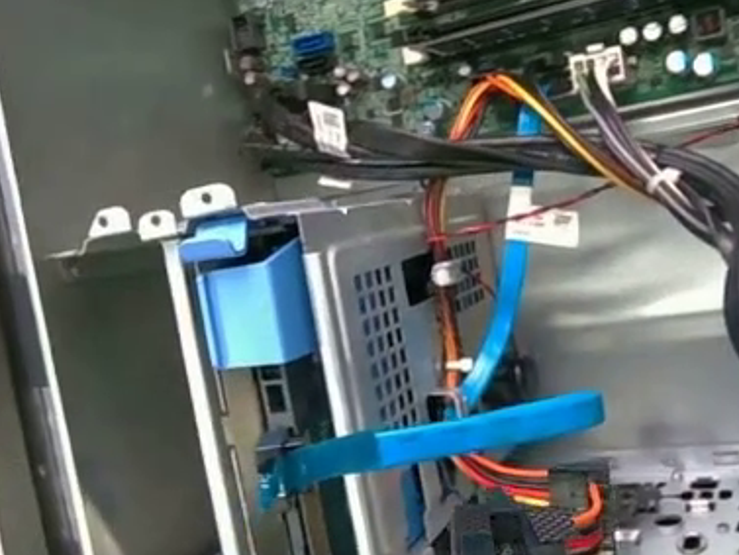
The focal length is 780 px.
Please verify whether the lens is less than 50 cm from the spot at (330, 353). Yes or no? yes
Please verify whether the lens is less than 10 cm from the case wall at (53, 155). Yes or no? no
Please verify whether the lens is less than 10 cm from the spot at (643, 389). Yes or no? no
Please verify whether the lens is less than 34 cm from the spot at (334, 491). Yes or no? yes
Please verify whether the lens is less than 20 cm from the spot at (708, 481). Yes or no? no
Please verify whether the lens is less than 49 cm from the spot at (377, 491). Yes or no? yes
